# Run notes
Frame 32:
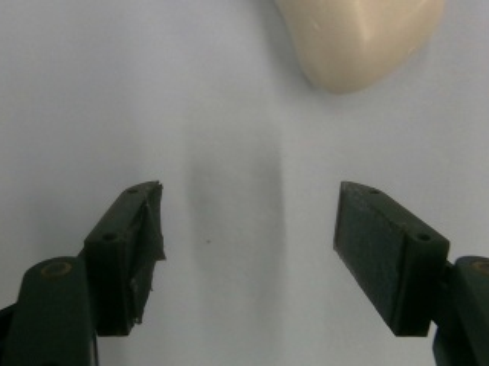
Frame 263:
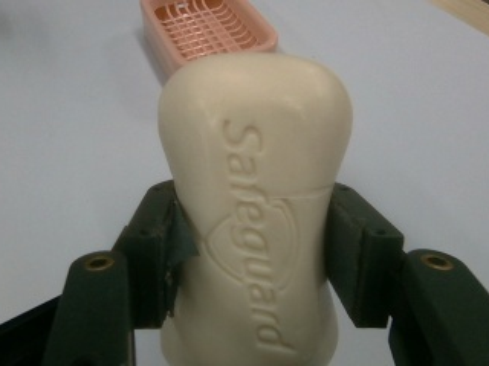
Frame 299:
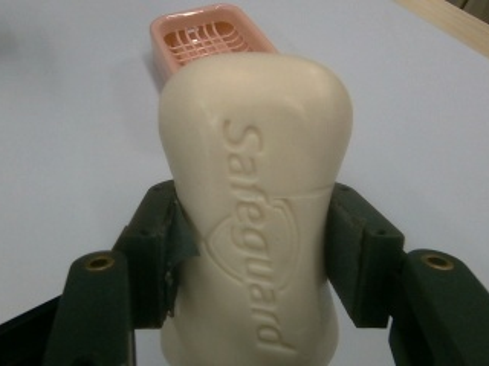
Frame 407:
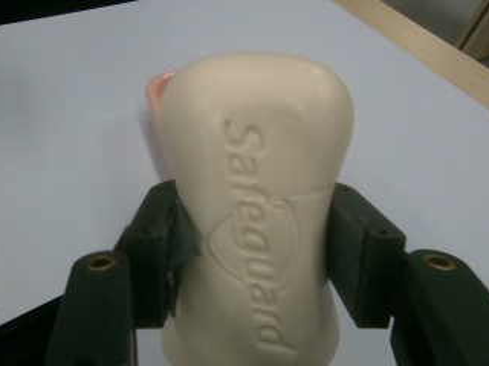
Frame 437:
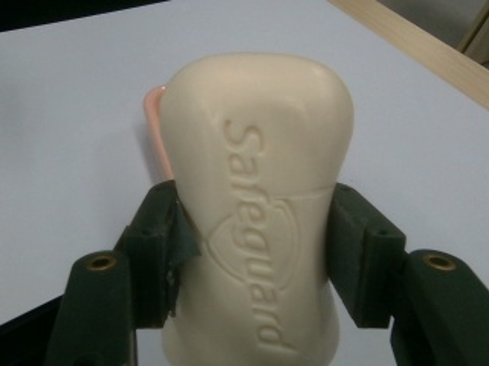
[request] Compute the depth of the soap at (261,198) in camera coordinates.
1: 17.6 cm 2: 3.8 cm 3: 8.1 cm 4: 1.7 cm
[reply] 3: 8.1 cm
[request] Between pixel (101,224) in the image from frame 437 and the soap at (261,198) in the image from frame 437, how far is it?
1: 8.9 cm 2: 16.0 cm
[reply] 2: 16.0 cm
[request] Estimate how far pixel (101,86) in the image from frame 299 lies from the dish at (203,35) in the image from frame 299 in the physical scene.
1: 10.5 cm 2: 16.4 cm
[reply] 1: 10.5 cm
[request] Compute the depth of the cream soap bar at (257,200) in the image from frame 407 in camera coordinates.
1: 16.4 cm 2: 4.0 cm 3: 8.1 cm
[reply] 3: 8.1 cm
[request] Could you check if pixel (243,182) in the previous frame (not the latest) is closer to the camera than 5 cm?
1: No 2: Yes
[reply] 1: No
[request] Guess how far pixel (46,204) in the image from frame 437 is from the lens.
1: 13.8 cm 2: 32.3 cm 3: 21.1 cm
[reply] 3: 21.1 cm
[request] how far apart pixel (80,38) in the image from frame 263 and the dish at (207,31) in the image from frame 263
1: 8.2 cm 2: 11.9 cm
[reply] 2: 11.9 cm
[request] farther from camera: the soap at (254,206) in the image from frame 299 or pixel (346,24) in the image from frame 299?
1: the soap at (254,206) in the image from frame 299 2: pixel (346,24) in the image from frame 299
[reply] 2: pixel (346,24) in the image from frame 299
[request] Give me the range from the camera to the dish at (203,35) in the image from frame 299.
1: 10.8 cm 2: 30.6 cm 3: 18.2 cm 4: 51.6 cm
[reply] 2: 30.6 cm
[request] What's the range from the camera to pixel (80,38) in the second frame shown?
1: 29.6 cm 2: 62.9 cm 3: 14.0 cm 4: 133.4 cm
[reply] 1: 29.6 cm
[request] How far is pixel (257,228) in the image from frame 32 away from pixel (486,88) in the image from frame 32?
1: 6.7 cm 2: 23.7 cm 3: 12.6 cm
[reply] 3: 12.6 cm
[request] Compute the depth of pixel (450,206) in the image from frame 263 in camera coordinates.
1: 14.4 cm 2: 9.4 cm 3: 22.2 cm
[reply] 3: 22.2 cm
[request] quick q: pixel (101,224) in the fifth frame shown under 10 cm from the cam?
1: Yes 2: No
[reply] 2: No
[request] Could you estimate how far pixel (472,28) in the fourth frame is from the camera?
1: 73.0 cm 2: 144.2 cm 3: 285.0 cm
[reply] 2: 144.2 cm
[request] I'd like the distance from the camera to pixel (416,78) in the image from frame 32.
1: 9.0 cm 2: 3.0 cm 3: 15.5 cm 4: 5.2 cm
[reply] 3: 15.5 cm
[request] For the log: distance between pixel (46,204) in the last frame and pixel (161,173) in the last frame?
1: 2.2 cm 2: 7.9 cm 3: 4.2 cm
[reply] 2: 7.9 cm
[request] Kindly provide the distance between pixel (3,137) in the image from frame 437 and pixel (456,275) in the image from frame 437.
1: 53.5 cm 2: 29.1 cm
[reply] 2: 29.1 cm
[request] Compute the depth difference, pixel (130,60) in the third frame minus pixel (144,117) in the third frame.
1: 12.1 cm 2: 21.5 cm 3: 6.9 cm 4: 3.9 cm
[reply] 4: 3.9 cm
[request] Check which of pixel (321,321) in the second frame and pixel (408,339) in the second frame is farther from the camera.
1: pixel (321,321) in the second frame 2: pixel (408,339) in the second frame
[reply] 1: pixel (321,321) in the second frame
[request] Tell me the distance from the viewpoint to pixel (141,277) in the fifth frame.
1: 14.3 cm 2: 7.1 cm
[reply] 2: 7.1 cm
